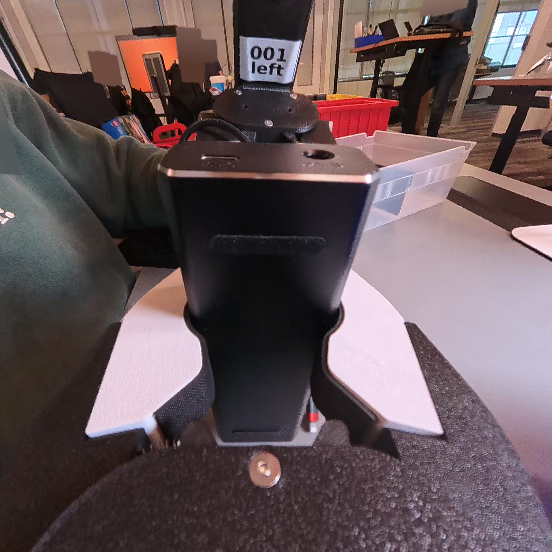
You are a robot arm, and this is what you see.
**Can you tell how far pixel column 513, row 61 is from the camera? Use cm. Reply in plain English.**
I'd estimate 482 cm.

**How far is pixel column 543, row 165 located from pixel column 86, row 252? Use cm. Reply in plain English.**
I get 436 cm.

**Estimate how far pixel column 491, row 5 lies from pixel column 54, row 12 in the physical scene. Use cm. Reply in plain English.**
They're about 727 cm apart.

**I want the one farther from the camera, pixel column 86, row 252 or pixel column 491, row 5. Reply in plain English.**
Pixel column 491, row 5, by depth.

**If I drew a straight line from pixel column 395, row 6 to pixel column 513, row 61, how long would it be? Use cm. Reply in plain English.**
Estimated: 231 cm.

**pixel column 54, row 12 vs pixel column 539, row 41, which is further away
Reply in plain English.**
I think pixel column 54, row 12.

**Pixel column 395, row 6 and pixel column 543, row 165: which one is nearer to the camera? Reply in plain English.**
The closer one is pixel column 543, row 165.

